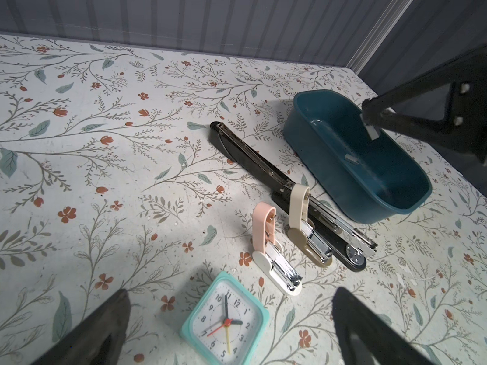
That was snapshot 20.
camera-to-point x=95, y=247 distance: 20 cm
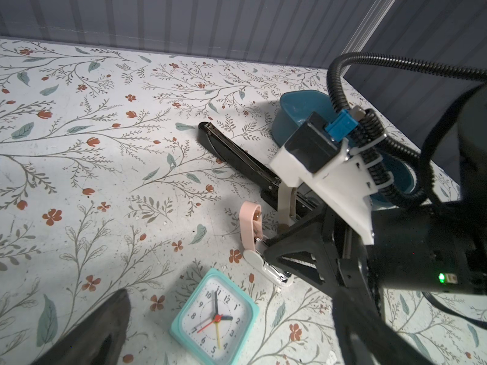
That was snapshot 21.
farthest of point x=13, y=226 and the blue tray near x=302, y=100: the blue tray near x=302, y=100
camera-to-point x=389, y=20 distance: 68 cm
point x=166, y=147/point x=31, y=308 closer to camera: point x=31, y=308
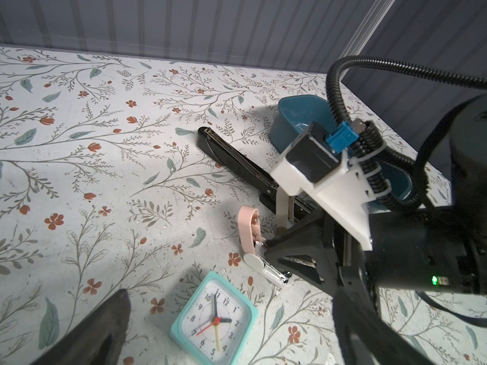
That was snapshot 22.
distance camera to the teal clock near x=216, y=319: 18 cm
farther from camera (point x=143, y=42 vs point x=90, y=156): point x=143, y=42
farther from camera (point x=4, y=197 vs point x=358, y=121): point x=4, y=197
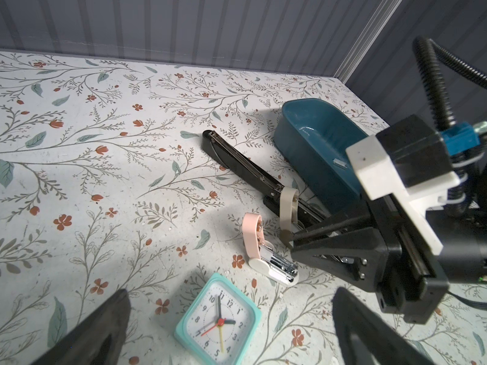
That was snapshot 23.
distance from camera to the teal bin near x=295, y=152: 37 cm
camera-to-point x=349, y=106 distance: 66 cm
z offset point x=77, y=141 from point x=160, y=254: 4 cm
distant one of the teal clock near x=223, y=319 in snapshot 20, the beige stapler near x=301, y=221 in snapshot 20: the beige stapler
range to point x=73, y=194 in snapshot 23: 23 cm
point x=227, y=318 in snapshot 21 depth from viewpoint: 19 cm
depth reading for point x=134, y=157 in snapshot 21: 27 cm
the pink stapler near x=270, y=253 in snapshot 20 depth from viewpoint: 24 cm
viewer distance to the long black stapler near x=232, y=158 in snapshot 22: 31 cm
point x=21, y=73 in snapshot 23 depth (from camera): 30 cm
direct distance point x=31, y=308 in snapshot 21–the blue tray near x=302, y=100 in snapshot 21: 47 cm
